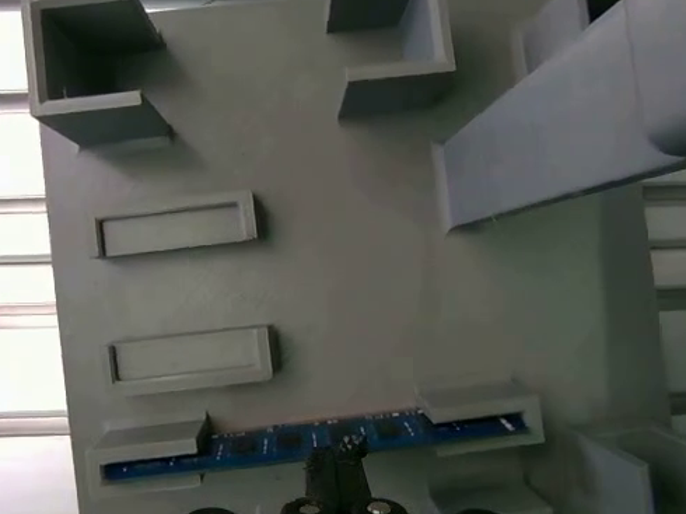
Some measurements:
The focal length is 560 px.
Question: What depth does the camera see the slotted grey block @ x=154, y=447 at?
1) 17cm 2) 36cm 3) 8cm
Answer: 1

Question: From the grey plate @ x=343, y=261, how far is the surface at x=465, y=311?
1) 2cm 2) 5cm
Answer: 2

Question: Is the grey plate @ x=343, y=261 nearer than 47cm to the camera or not?
1) Yes 2) No
Answer: 1

Question: Straight-line distance, the slotted grey block @ x=154, y=447 to the surface at x=332, y=182?
1) 2cm 2) 11cm 3) 5cm
Answer: 2

Question: Find the depth of the surface at x=402, y=25.
1) 20cm 2) 33cm 3) 11cm 4) 7cm
Answer: 1

Question: Find the distance between the surface at x=395, y=363 and the surface at x=73, y=338.
1) 12cm 2) 7cm 3) 19cm 4) 31cm
Answer: 1

Question: Determine whether the surface at x=191, y=39 is located at a distance greater than 8.9cm from the camera.
1) No 2) Yes
Answer: 2

